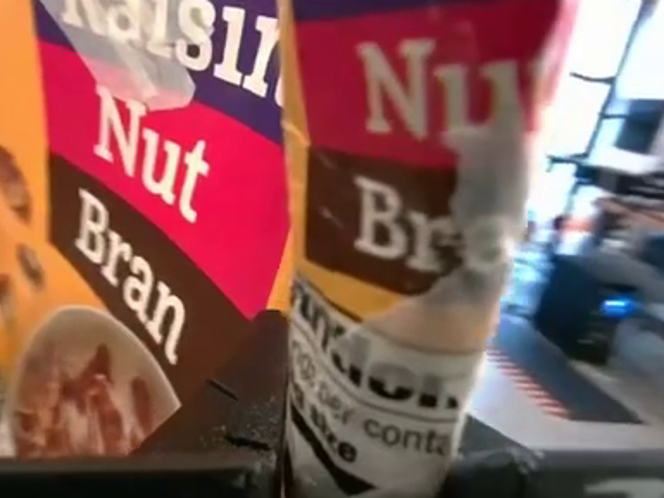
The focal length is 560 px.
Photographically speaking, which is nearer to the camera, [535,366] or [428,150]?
[428,150]

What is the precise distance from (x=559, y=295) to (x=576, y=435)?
1.151 meters

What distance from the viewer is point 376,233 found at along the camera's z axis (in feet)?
0.187

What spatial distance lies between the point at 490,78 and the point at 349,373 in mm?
33

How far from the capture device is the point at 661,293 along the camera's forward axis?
323.1cm

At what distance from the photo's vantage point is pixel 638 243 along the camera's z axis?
11.918 ft

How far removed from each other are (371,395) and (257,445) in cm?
1.3

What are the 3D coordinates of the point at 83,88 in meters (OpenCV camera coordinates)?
(-0.068, -0.044, 0.145)

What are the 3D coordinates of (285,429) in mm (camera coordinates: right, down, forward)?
(-6, 22, 70)

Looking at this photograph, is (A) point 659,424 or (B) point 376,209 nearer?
(B) point 376,209

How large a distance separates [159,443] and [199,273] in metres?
0.084

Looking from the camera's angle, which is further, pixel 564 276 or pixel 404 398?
pixel 564 276

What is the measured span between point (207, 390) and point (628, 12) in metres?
4.172

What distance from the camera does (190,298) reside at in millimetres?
142

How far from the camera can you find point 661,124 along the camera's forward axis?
144.21 inches

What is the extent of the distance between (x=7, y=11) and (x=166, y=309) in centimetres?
9.8

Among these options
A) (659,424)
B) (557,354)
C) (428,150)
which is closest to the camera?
(428,150)

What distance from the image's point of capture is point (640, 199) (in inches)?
146.52

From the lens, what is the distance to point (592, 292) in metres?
3.289

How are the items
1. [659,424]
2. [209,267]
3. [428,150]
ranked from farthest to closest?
[659,424], [209,267], [428,150]

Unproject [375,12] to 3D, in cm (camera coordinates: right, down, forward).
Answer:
(0.4, -2.1, 5.0)

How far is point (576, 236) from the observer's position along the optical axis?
3.860m

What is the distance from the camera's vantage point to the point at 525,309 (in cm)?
374.6
